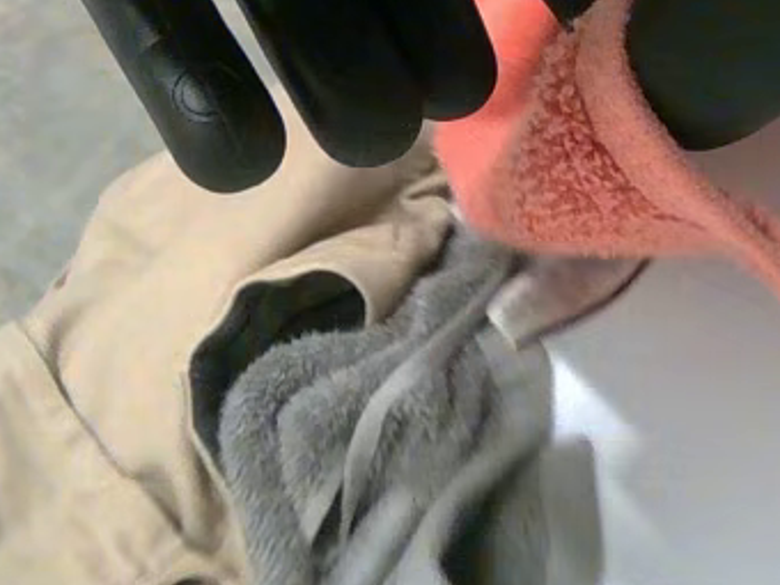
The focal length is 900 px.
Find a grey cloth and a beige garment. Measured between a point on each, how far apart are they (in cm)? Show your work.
Grey cloth: pixel (423, 521), depth ≈ 22.7 cm
Beige garment: pixel (35, 556), depth ≈ 28.6 cm
Difference across the image ≈ 13.2 cm
Depth difference = 28.6 - 22.7 = 5.9 cm
Straight-line distance = √(difference across the image² + depth difference²) = √(13.2² + 5.9²) = 14.5 cm
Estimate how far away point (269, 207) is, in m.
0.35
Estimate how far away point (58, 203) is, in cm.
61.9
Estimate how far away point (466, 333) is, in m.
0.29
